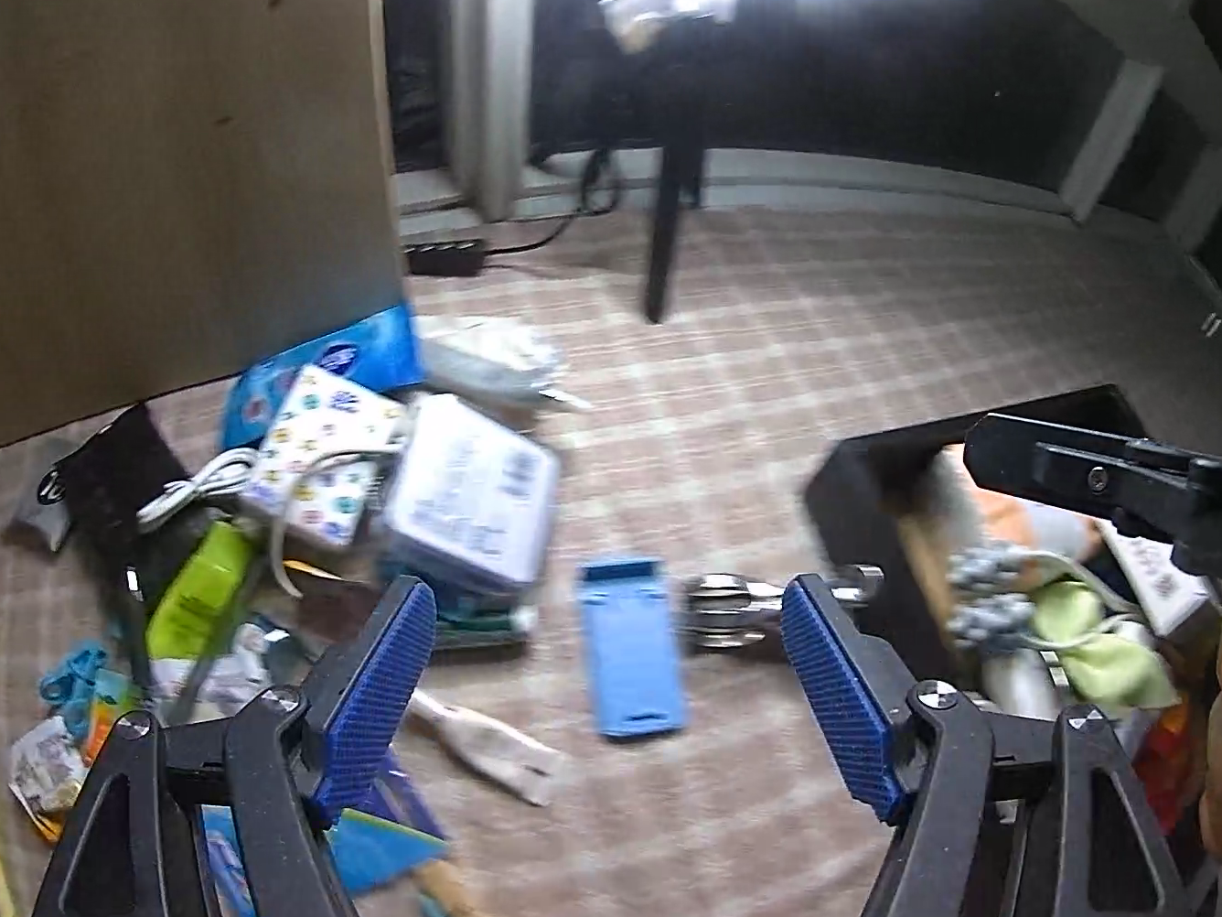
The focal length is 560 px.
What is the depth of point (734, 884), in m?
0.168
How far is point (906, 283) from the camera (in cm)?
41.1
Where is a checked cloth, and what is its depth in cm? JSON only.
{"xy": [801, 379], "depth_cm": 32.9}
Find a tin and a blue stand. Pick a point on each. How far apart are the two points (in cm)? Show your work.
Tin: pixel (475, 502), depth ≈ 22.7 cm
Blue stand: pixel (629, 647), depth ≈ 22.3 cm
Difference in the image plane ≈ 8.8 cm
Depth difference = 22.7 - 22.3 = 0.4 cm
Straight-line distance = √(difference in the image plane² + depth difference²) = √(8.8² + 0.4²) = 8.8 cm
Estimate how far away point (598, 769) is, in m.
0.195
